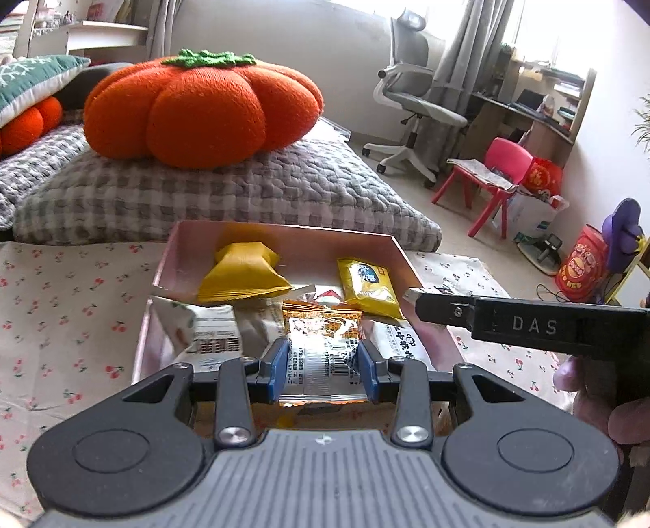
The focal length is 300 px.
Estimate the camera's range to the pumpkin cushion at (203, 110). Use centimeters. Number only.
26.8
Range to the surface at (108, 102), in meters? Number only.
0.247
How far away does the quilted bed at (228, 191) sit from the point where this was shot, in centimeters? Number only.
34.1
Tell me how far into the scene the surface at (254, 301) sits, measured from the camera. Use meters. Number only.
0.232
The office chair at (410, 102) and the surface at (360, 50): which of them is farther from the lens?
surface at (360, 50)
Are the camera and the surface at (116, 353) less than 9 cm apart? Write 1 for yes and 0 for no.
0
